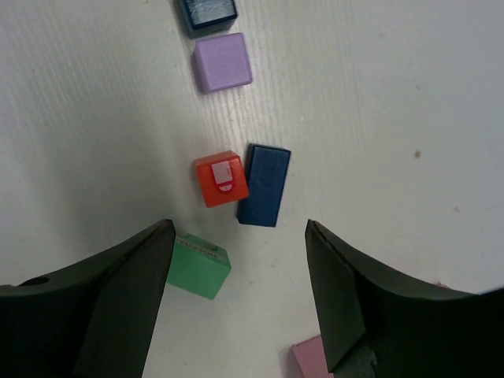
the location of the dark blue block seen at (207, 17) relative to the green block seen at (200, 268), in camera left/right, up/down, forward/back: 10 millimetres to the right, 154 millimetres up and 39 millimetres back
Horizontal side of the fingertips where the top purple block seen at (223, 64) appears: left
The way the top purple block seen at (223, 64) must go, vertically in the frame, to land at the green block seen at (200, 268) is down.
